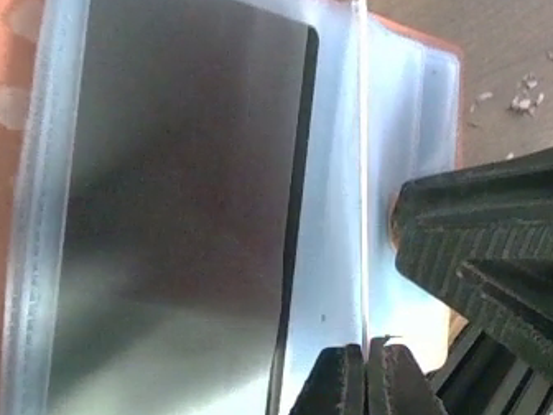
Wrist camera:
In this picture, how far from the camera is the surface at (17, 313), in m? Approx. 0.098 m
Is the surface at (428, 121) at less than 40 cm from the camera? Yes
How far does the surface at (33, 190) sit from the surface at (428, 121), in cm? Approx. 11.7 cm
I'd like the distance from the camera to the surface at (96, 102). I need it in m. Approx. 0.100 m
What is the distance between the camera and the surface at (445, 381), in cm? Approx. 23.8 cm
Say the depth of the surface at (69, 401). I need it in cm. Approx. 10.5 cm
